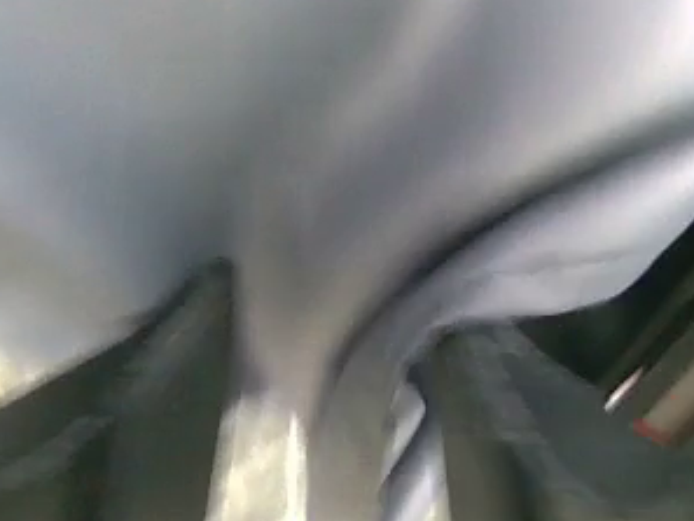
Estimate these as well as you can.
Depth estimate for point x=1, y=339, please.
Options: 13.3 centimeters | 20.6 centimeters | 32.1 centimeters | 8.5 centimeters
20.6 centimeters
In this picture, how far from the camera is point x=283, y=428?
Options: 24.3 centimeters | 40.0 centimeters
24.3 centimeters
Does point x=47, y=31 sit beyond the 31 centimeters mark from the camera?
Options: No | Yes
No
